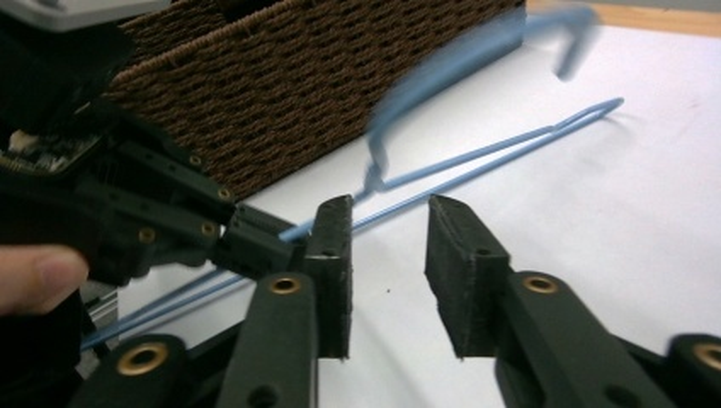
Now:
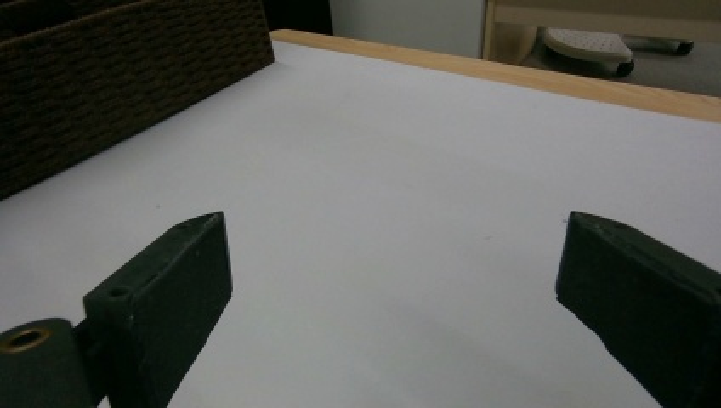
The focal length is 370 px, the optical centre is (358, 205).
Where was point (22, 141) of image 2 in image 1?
[223, 158]
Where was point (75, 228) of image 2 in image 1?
hidden
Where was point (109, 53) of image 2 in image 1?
[329, 40]
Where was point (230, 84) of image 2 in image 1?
[461, 78]
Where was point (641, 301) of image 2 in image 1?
on the gripper
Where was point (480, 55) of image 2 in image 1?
out of view
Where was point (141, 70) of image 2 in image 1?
[362, 62]
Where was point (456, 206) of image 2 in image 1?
out of view
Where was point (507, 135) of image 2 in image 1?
out of view
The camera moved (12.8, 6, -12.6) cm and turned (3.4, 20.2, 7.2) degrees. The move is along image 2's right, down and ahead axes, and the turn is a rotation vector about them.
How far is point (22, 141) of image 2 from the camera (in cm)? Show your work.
Match in image 1: (223, 158)
Lens distortion: small
With the camera's turn undone = (223, 158) rotated by (-3.4, -20.2, -7.2) degrees = (41, 203)
Shift in y = 203 - 141 = 62 px
Pixels from centre = 203 - 205 = -2 px
Depth = (focal length * move down - pixels from centre * move ahead) / shift = (370 * 6 - (-2) * (-12.6)) / 62 = (2220 - 25.2) / 62 = 2194.8 / 62 = 35.4 cm
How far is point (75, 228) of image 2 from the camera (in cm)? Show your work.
Match in image 1: hidden, so can't triangulate
Depth: about 31.3 cm
